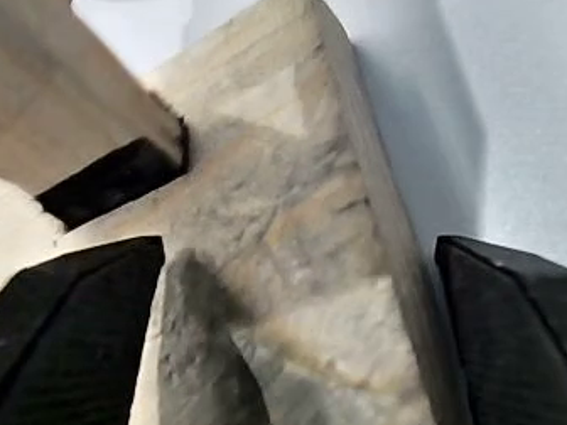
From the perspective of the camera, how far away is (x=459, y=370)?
3.46 inches

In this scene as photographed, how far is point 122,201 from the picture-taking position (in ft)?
0.404

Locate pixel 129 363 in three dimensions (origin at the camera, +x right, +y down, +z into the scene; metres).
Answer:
(-0.025, 0.024, 0.083)

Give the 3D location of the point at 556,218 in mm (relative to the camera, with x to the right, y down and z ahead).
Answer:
(52, 1, 96)

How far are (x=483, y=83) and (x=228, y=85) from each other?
0.185 ft

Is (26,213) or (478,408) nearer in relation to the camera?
(478,408)

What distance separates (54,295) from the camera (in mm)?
70

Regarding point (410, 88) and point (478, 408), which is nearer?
point (478, 408)

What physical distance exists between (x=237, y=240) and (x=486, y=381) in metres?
0.050

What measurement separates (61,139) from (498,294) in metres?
0.088

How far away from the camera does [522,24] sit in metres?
0.113

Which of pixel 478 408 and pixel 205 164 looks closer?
pixel 478 408

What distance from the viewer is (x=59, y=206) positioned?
122mm

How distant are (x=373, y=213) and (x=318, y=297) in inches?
0.67

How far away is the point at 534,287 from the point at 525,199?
3.9cm

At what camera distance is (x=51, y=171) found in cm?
11.3

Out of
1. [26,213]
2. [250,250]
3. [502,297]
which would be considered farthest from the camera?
[26,213]

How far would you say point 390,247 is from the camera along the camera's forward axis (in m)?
0.085

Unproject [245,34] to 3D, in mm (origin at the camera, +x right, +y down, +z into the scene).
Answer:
(-9, -41, 117)

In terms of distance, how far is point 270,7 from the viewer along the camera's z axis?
11.6 centimetres

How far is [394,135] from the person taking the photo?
4.70 inches

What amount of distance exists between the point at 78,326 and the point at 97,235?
58 mm

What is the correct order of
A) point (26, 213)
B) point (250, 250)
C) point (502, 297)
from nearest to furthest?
1. point (502, 297)
2. point (250, 250)
3. point (26, 213)
